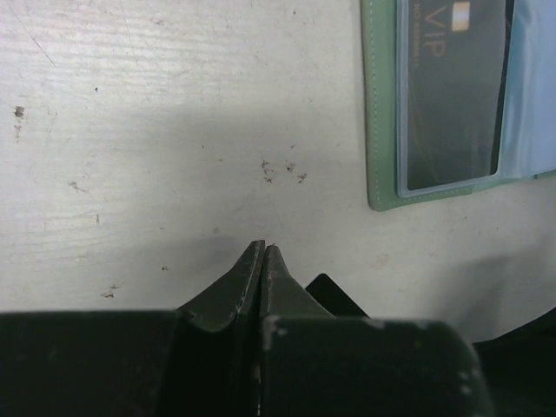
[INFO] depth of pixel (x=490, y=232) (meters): 0.198
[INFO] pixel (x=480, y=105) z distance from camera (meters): 0.161
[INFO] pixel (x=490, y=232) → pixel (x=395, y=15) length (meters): 0.133
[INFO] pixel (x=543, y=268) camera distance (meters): 0.218
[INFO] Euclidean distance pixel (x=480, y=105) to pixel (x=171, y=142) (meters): 0.144
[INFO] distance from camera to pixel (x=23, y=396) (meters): 0.029
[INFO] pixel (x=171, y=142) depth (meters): 0.141
